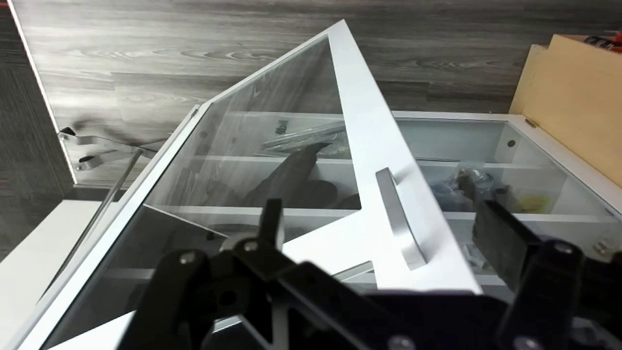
Is the camera closer to point (238, 189) than to point (412, 64)? Write 1 for yes and 0 for no. 1
Is the camera closer to point (352, 124) than to point (78, 155)? Write 1 for yes and 0 for no. 1
Is the camera closer to point (327, 266) than to point (532, 129)? Write 1 for yes and 0 for no. 1
Distance, point (119, 214) to point (327, 266)? Use inches. Round it. Leave out the unit. 25
Next, the distance between point (78, 155) and point (532, 129). Use inches. Round it. Leave out the unit. 72
What is the depth value of point (119, 214)? Use inches. Round it. Leave out the unit. 30
